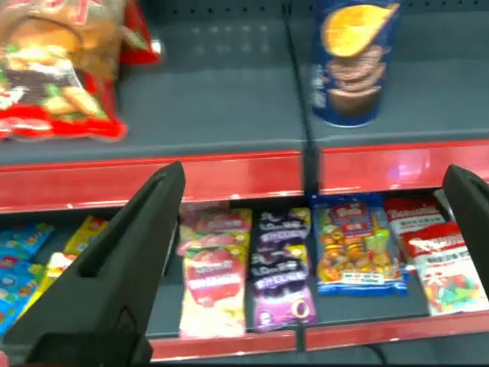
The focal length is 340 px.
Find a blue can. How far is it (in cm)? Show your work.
Position in the image: (351, 62)
Endpoints: (314, 60), (387, 64)
Size in the image = √((387 - 314)² + (64 - 60)²) = 73 px
Physical size ≈ 5.8 cm
Depth = focal length × physical size / size in the image = 340 × 5.8 / 73 = 27.0 cm
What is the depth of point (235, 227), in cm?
71.6
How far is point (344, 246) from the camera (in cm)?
66.6
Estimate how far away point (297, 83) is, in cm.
37.4
